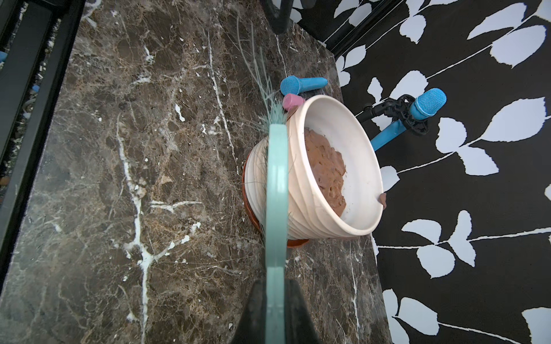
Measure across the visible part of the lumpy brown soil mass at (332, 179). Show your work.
Actual span ≈ 14.4 cm
Opposite edges: (316, 133), (343, 211)
Span in the image = √((343 - 316)² + (211 - 133)²) = 83 px
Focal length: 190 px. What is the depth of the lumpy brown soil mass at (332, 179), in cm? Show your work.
Depth = focal length × actual span / span in the image = 190 × 14.4 / 83 = 33.0 cm
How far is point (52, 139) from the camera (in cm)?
22.4
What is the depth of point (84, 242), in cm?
21.8
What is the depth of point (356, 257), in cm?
52.8
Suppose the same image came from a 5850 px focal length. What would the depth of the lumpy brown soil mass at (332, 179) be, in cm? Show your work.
Depth = focal length × actual span / span in the image = 5850 × 14.4 / 83 = 1014.9 cm
